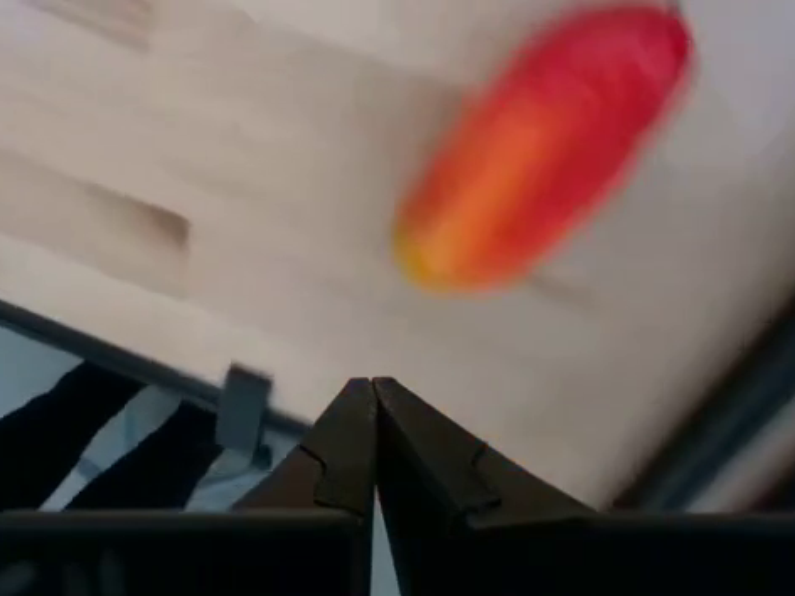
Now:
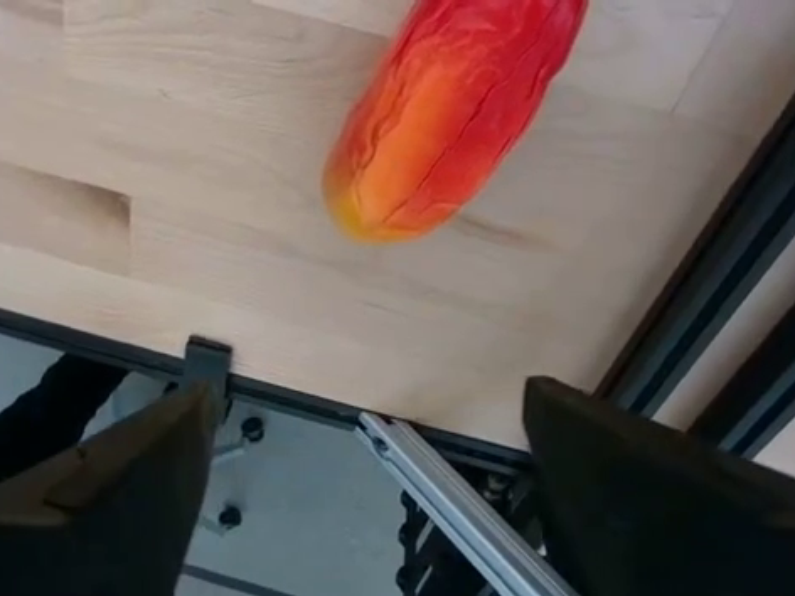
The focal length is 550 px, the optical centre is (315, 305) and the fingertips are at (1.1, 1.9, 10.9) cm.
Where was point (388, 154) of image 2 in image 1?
[470, 202]
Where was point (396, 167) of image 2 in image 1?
[476, 216]
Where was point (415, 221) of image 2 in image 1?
[482, 271]
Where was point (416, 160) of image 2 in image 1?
[500, 210]
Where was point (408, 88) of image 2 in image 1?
[501, 139]
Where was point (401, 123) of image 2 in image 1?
[488, 172]
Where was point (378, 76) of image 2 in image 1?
[464, 128]
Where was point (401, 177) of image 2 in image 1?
[479, 226]
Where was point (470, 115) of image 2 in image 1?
[558, 170]
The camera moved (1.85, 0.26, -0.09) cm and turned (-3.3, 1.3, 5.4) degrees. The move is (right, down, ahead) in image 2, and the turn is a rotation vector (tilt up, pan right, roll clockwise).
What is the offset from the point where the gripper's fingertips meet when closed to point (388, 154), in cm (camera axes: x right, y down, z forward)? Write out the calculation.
In image 1: (470, 202)
Lens distortion: small
Without the rotation = (470, 202) rotated by (3.3, -1.3, -5.4) degrees = (447, 156)
Parallax in x = 447 - 388 = 59 px
Pixels from centre = 447 - 315 = 132 px
Depth = (focal length * move right - pixels from centre * move ahead) / parallax = (550 * 1.85 - 132 * (-0.09)) / 59 = (1017.5 - (-11.88)) / 59 = 1029.38 / 59 = 17.4 cm
Right of the camera = (x - centre x) * depth / focal length = (388 - 315) * 17.4 / 550 = 2.3 cm
Down from the camera = (y - centre y) * depth / focal length = (154 - 305) * 17.4 / 550 = -4.8 cm
Offset = (right, down, depth) - fingertips = (2.3, -4.8, 17.4) - (1.1, 1.9, 10.9) = (1.2, -6.7, 6.5) cm
Between the fingers? no
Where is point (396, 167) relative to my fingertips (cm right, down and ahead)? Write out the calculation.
In image 1: (476, 216)
Lens distortion: small
Without the rotation = (476, 216) rotated by (3.3, -1.3, -5.4) degrees = (454, 170)
Parallax in x = 454 - 396 = 58 px
Pixels from centre = 454 - 315 = 139 px
Depth = (focal length * move right - pixels from centre * move ahead) / parallax = (550 * 1.85 - 139 * (-0.09)) / 58 = (1017.5 - (-12.51)) / 58 = 1030.01 / 58 = 17.8 cm
Right of the camera = (x - centre x) * depth / focal length = (396 - 315) * 17.8 / 550 = 2.6 cm
Down from the camera = (y - centre y) * depth / focal length = (167 - 305) * 17.8 / 550 = -4.5 cm
Offset = (right, down, depth) - fingertips = (2.6, -4.5, 17.8) - (1.1, 1.9, 10.9) = (1.5, -6.4, 6.9) cm
Between the fingers? no
